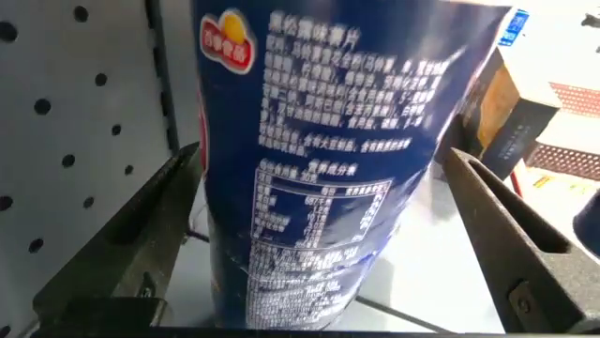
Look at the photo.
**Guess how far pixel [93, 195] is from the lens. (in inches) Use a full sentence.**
Along the camera's viewing axis, pixel [93, 195] is 5.3 inches out.

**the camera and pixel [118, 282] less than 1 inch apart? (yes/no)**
No.

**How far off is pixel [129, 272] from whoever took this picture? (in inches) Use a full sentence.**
Pixel [129, 272] appears at a camera distance of 2.8 inches.

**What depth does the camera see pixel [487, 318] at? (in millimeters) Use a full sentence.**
The z-distance from the camera to pixel [487, 318] is 214 millimeters.

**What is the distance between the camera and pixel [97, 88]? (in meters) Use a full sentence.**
The distance between the lens and pixel [97, 88] is 0.121 meters.

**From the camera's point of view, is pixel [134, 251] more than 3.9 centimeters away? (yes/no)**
Yes.

